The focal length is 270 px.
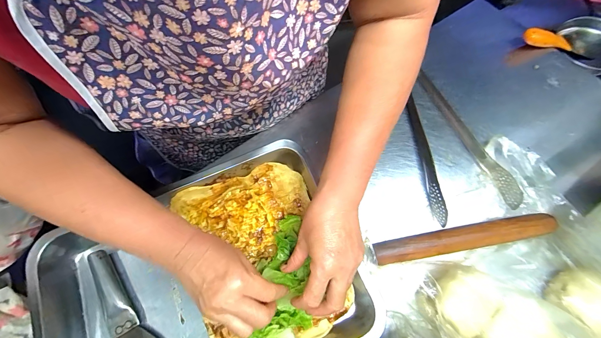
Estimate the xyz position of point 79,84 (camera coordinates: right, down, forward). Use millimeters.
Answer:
(-168, -64, 202)

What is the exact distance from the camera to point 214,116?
10.91 inches

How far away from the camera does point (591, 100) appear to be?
50.8cm

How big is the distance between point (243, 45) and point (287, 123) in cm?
29.9

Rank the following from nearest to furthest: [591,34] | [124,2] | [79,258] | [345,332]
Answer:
[124,2] < [345,332] < [79,258] < [591,34]

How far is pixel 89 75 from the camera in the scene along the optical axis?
20.2 cm

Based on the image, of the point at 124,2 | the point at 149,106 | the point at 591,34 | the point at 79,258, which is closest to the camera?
the point at 124,2

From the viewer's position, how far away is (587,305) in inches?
13.14

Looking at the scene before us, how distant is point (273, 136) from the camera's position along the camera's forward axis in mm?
478

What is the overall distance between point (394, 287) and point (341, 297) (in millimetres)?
122

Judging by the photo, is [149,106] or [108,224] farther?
[108,224]

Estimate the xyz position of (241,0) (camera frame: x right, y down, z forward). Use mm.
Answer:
(-35, -101, 159)

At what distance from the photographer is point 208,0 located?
0.149m

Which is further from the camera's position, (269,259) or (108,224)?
(269,259)

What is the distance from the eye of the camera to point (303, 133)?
0.474 meters

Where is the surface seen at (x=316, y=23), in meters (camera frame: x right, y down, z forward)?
(0.014, -0.128, 0.234)

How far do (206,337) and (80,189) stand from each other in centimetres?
25.2

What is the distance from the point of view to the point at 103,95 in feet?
0.714

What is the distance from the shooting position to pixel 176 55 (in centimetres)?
18.6

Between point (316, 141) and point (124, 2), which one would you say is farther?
point (316, 141)

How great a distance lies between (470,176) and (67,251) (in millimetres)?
627

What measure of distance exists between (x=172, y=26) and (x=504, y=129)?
21.03 inches

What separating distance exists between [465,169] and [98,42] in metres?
0.503
